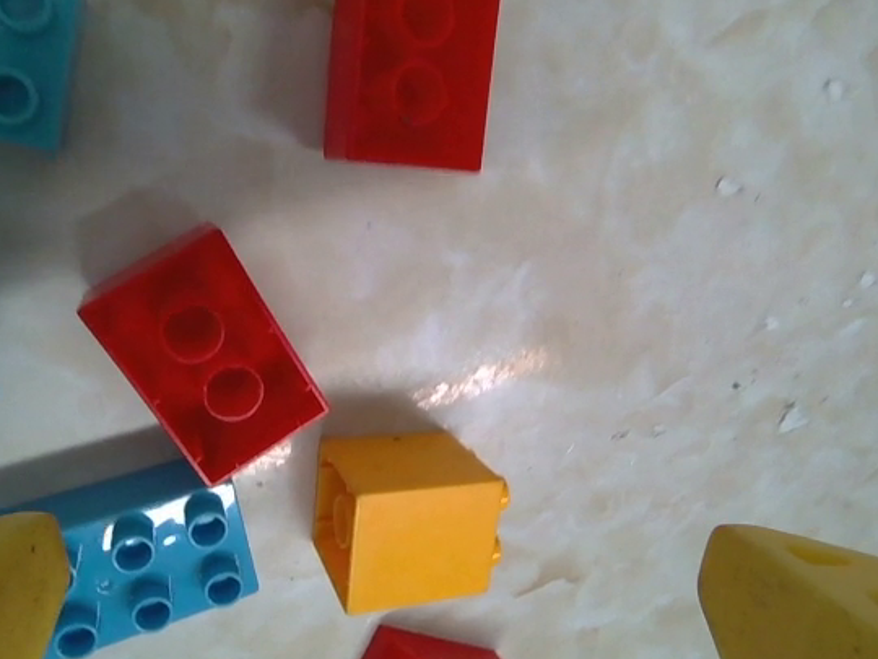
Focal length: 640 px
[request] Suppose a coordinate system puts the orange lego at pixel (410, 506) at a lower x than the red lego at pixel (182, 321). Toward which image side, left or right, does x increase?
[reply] Left
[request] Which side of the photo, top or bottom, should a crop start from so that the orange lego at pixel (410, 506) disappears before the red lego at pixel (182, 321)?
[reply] Bottom
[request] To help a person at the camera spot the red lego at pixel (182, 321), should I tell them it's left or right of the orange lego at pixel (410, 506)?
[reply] Left
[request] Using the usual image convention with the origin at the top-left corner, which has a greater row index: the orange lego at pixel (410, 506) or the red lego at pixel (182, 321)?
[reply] The orange lego
